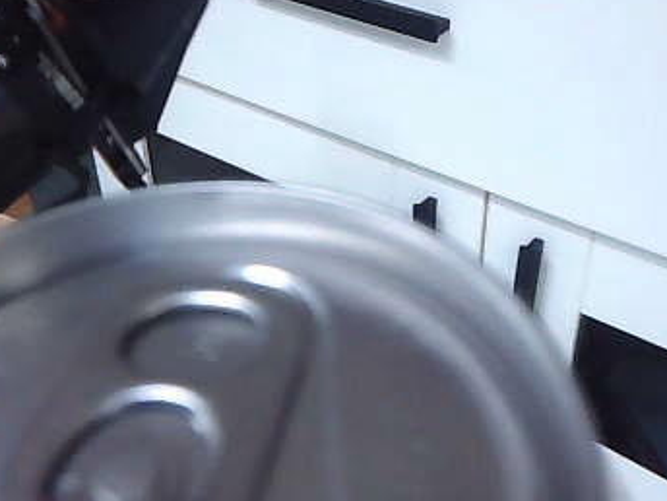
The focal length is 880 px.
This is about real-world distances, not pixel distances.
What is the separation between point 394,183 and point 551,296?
0.419ft

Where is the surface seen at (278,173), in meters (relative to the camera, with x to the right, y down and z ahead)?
(-0.042, -0.058, 0.668)

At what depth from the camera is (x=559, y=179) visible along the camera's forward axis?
50.5 centimetres

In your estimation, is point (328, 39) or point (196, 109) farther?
point (196, 109)

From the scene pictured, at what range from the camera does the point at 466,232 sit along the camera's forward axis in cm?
57.3

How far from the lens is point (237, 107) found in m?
0.660

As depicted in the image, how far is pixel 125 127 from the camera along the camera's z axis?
415 mm

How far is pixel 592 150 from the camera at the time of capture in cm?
48.0

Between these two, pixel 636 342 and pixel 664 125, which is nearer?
pixel 664 125

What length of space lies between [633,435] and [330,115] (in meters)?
0.289

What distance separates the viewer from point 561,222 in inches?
20.52

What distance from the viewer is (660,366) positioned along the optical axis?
0.528m

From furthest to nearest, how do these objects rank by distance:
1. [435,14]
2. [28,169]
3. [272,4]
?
1. [272,4]
2. [435,14]
3. [28,169]

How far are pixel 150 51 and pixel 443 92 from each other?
191mm

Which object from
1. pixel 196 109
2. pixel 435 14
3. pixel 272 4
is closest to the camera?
pixel 435 14

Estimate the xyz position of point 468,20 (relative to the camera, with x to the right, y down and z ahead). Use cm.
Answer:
(7.6, -12.9, 49.0)

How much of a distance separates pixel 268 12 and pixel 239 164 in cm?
14.3

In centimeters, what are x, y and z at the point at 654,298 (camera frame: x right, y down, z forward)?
(18.5, 2.7, 50.5)

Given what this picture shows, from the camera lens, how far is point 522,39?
47.4 centimetres

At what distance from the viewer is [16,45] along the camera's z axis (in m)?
0.364

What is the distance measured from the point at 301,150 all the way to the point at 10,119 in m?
0.287

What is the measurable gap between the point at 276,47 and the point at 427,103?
0.124 metres

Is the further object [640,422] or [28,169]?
[640,422]
